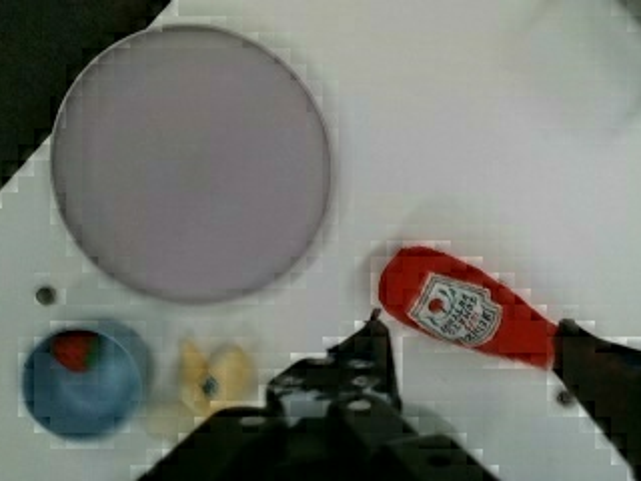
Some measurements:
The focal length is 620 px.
The camera is separated from the Ketchup at (469, 311) by 52.9 cm.
Between the point at (105, 105) and the Ketchup at (469, 311), the distance is 36.1 cm.
Going straight from the point at (161, 421) to the point at (499, 329) covers 31.6 cm.
From the viewpoint of this photo, the point at (489, 341) is 52.8 cm away.
A straight line from the point at (243, 97) to the point at (381, 291) would be 21.1 cm long.
The point at (187, 105) has a depth from the camera of 54.9 cm.
Between the point at (489, 341) and the point at (187, 105), the distance is 33.5 cm.
